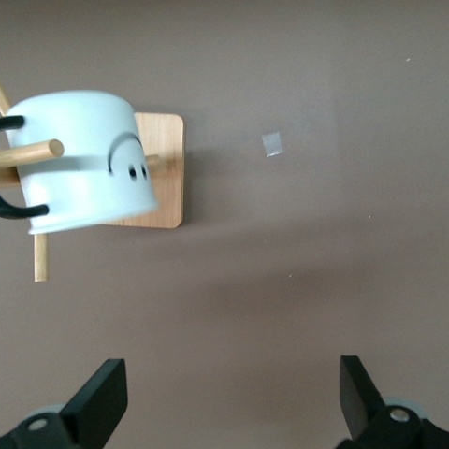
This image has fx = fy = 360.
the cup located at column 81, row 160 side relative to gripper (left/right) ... Left.
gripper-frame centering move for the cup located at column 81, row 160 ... Left 4.0 in, then up 3.9 in.
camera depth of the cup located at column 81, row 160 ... 9.1 in.
